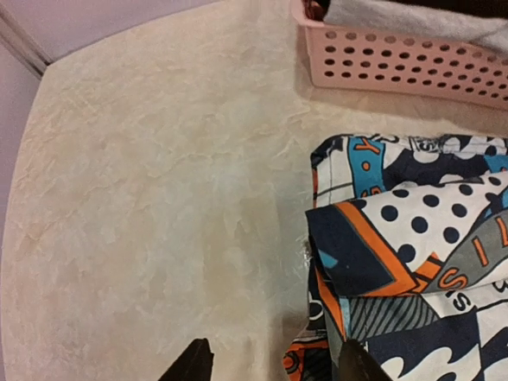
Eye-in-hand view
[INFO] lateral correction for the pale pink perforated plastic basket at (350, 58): right
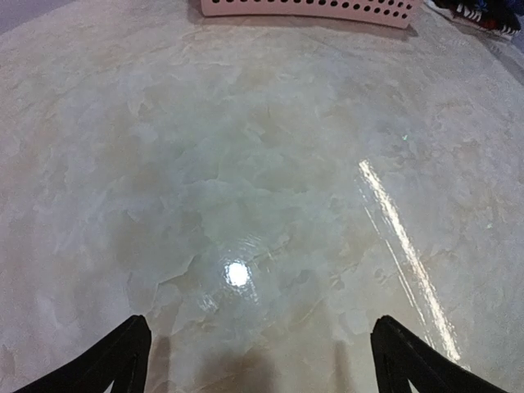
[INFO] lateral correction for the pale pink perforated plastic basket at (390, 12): right
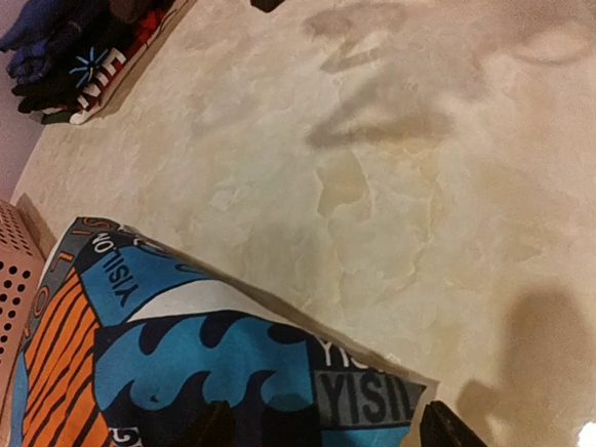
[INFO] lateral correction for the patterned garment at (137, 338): left
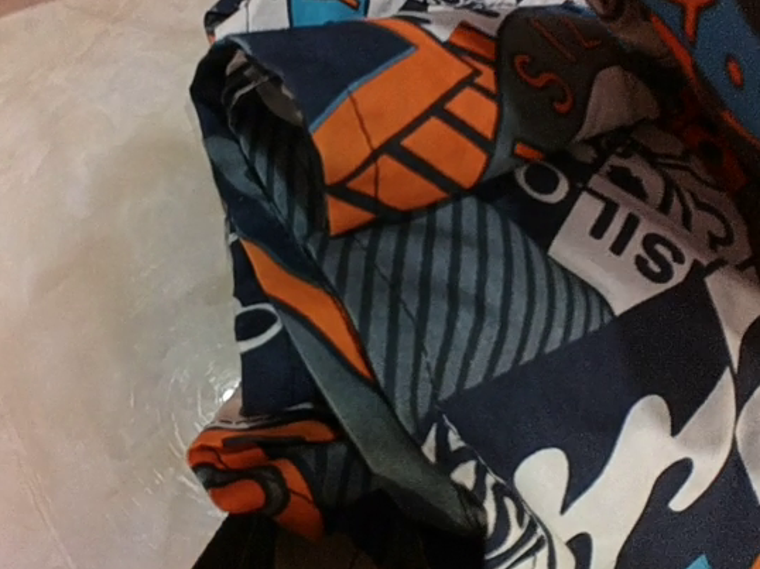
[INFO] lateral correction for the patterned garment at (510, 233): right
